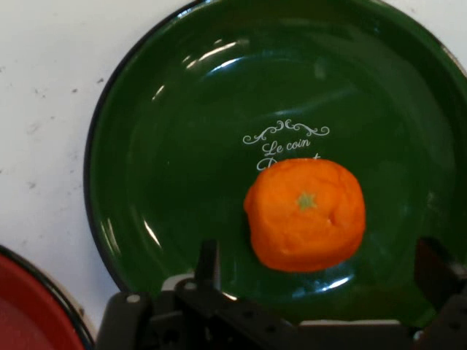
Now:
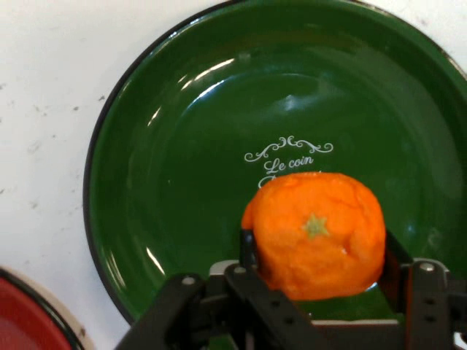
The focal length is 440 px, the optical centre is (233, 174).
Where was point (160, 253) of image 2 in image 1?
[161, 231]
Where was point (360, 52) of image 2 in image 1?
[356, 38]
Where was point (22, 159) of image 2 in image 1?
[21, 140]
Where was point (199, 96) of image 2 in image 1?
[198, 80]
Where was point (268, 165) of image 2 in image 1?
[266, 148]
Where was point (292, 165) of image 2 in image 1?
[289, 148]
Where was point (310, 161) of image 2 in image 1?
[307, 144]
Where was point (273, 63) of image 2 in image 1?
[271, 49]
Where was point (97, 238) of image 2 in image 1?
[98, 216]
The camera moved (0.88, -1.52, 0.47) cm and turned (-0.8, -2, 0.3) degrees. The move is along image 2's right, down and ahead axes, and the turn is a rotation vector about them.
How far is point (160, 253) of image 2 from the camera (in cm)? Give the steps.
Match in image 1: (161, 231)
Lens distortion: small
Corrected for the turn = (161, 231) rotated by (0.8, 2, -0.3) degrees = (177, 225)
Parallax in y = 225 − 253 = -28 px
Pixels from centre = 225 − 174 = 51 px
Depth = (focal length × move down − pixels from centre × move ahead) ÷ parallax = (440 × (-1.52) − 51 × 0.47) ÷ (-28) = (-668.8 − 23.97) ÷ (-28) = -692.77 ÷ (-28) = 24.7 cm
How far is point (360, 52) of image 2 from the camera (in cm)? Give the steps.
Match in image 1: (356, 38)
Lens distortion: small
Corrected for the turn = (356, 38) rotated by (0.8, 2, -0.3) degrees = (373, 29)
Parallax in y = 29 − 52 = -23 px
Pixels from centre = 29 − 174 = -145 px
Depth = (focal length × move down − pixels from centre × move ahead) ÷ parallax = (440 × (-1.52) − (-145) × 0.47) ÷ (-23) = (-668.8 − (-68.15)) ÷ (-23) = -600.65 ÷ (-23) = 26.1 cm
